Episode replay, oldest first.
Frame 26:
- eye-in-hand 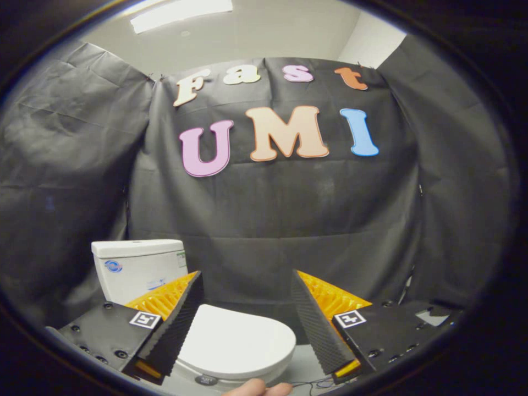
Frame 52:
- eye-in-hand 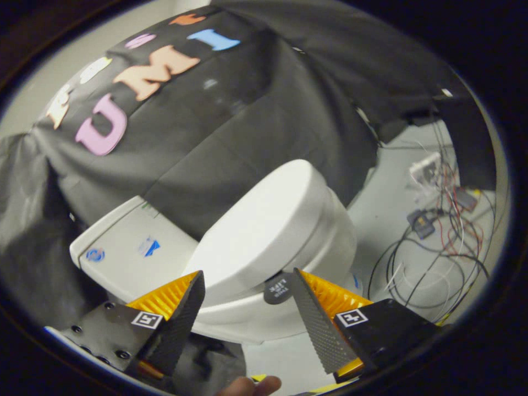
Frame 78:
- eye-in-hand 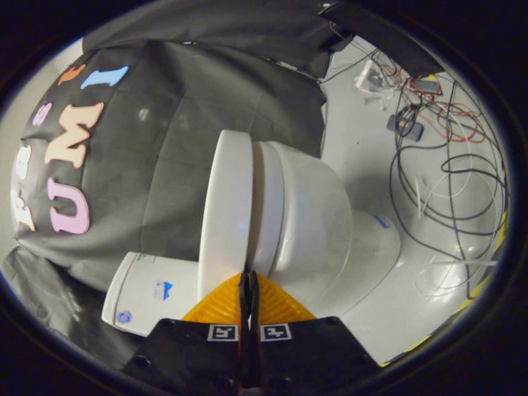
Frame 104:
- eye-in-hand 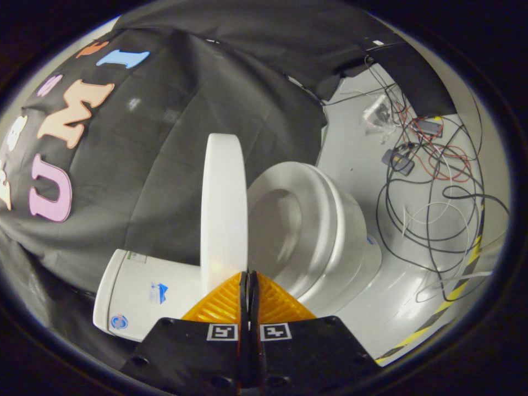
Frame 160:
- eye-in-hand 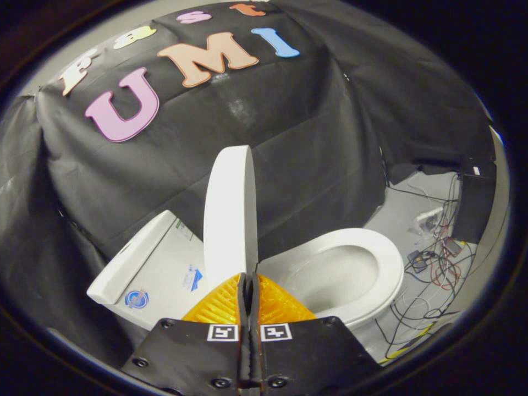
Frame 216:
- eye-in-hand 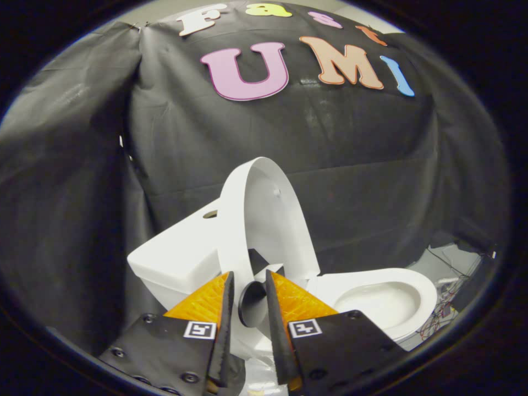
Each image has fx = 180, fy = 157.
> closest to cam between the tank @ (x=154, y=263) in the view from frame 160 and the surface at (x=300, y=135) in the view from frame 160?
the tank @ (x=154, y=263) in the view from frame 160
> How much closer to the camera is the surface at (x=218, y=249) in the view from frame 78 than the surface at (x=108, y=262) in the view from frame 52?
146 millimeters
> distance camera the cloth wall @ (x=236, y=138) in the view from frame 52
713 millimeters
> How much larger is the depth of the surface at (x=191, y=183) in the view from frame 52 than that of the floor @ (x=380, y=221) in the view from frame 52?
123 millimeters
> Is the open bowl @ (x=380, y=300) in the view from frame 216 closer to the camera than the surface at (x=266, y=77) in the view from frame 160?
yes
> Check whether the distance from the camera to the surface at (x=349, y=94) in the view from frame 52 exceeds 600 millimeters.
yes
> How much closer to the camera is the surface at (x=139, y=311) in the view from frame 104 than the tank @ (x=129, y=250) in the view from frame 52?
99 millimeters
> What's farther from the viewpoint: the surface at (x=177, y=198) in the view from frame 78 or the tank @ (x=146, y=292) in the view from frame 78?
the surface at (x=177, y=198) in the view from frame 78
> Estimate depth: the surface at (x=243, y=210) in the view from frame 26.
769 millimeters
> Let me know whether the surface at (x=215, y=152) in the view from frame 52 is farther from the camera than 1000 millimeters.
no
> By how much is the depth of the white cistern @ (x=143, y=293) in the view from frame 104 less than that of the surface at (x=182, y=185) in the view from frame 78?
343 millimeters
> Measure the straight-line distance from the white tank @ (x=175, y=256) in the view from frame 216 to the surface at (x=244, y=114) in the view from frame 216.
543 millimeters
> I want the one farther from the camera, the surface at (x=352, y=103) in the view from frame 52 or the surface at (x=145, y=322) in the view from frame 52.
the surface at (x=352, y=103) in the view from frame 52
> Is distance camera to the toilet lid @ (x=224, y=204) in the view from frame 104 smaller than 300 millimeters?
yes
